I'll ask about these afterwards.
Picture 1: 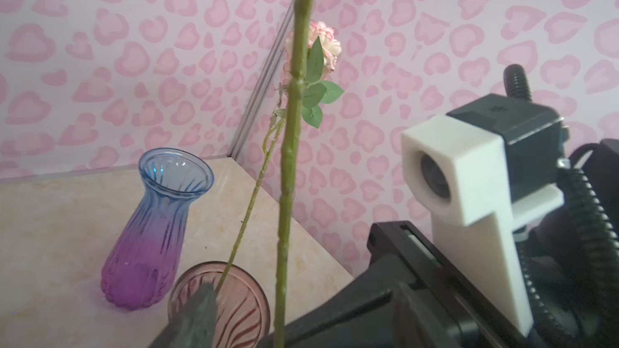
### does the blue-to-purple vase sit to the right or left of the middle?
left

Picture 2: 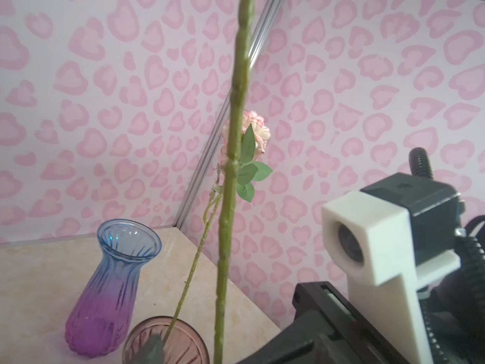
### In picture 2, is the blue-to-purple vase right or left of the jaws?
left

